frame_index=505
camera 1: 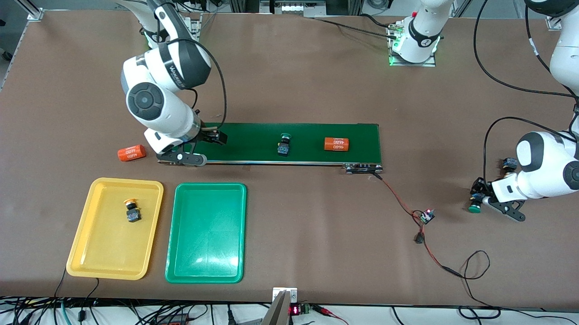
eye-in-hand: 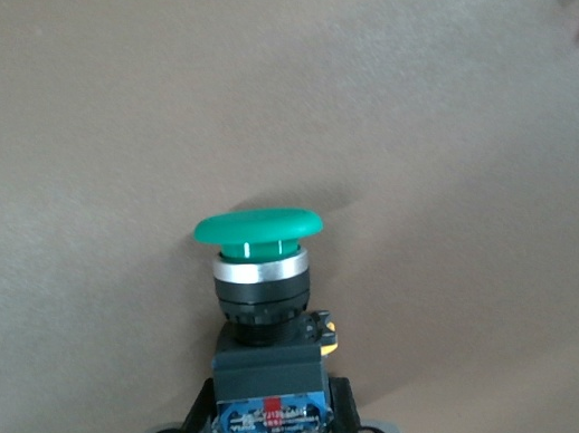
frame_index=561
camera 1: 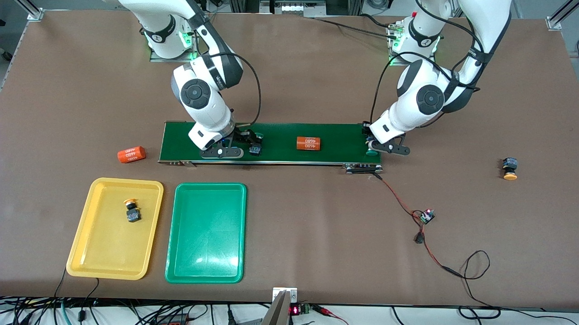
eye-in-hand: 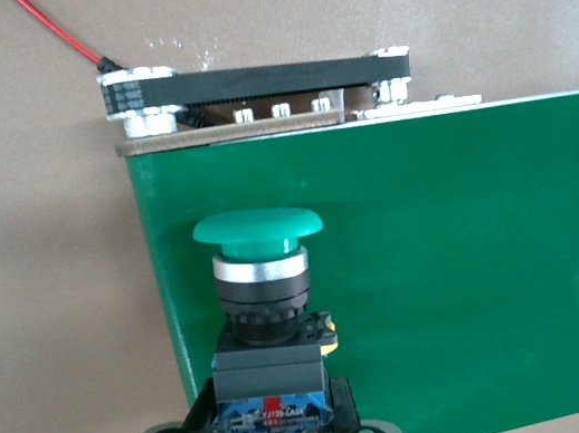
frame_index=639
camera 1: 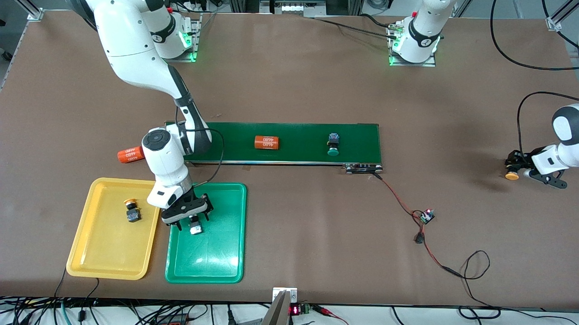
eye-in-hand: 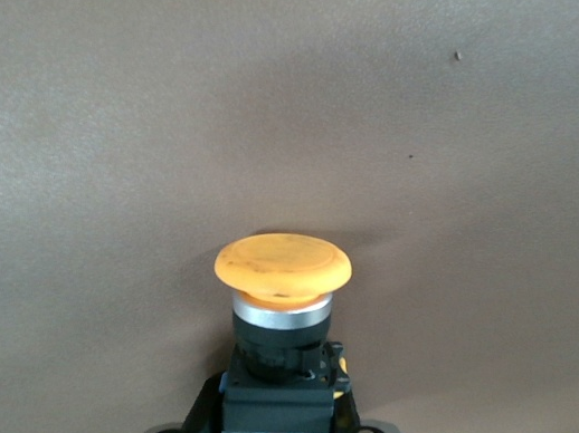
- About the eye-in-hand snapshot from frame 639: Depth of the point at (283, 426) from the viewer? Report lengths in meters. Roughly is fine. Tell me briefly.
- It's roughly 0.12 m from the lens.
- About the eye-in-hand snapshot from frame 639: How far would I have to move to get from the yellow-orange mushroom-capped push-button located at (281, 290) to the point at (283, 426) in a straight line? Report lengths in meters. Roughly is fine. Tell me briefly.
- It comes to 0.04 m.
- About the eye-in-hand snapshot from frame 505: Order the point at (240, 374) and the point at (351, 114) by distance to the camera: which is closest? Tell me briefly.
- The point at (240, 374) is closest.
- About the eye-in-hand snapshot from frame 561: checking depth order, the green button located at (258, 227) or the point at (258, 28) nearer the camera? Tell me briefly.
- That would be the green button located at (258, 227).
